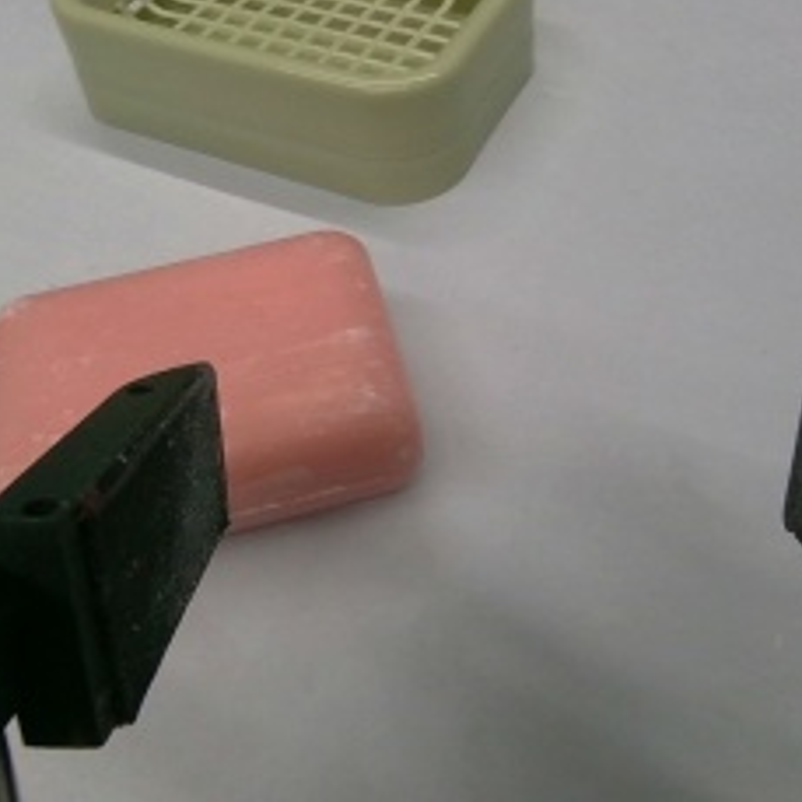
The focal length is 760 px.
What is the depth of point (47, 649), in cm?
6.4
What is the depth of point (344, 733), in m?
0.13
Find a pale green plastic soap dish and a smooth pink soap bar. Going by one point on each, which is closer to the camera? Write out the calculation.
Pale green plastic soap dish: at (327, 71), depth ≈ 18.0 cm
Smooth pink soap bar: at (267, 309), depth ≈ 14.1 cm
Comparison: 14.1 < 18.0
Answer: smooth pink soap bar
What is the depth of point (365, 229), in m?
0.20
